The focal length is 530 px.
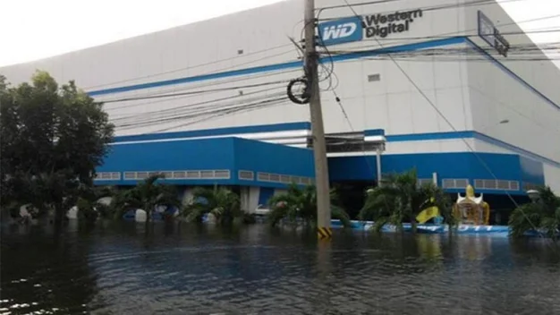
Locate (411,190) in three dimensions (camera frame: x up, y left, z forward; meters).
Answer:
(-1.32, -5.35, 21.33)

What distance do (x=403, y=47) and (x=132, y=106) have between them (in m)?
28.8

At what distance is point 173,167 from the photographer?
33.6 meters

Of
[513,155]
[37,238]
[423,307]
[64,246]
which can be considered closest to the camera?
[423,307]

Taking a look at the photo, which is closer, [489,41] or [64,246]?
[64,246]

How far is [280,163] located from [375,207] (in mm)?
12977

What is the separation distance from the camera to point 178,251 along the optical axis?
12859mm

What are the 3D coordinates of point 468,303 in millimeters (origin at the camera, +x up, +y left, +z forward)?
(-1836, -2363, 6602)

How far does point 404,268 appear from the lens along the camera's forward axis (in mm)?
9883

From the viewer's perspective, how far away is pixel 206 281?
8.26 metres

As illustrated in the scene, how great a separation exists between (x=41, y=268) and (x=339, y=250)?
7.05 metres

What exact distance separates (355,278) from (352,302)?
2026mm

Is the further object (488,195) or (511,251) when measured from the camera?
(488,195)

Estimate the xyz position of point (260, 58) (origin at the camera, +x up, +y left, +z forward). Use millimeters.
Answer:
(8685, 1690, 46219)

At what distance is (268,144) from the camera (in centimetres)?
3325

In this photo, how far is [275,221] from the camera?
80.1 ft

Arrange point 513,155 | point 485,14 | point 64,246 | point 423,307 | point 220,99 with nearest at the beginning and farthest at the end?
1. point 423,307
2. point 64,246
3. point 513,155
4. point 485,14
5. point 220,99

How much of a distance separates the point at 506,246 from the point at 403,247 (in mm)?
3220

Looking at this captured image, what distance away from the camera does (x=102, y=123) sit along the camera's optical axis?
830 inches

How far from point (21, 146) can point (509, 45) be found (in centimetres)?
3994

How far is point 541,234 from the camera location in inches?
704

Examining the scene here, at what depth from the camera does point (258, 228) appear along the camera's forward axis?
23344 millimetres

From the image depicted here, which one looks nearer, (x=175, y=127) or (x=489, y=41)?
(x=489, y=41)
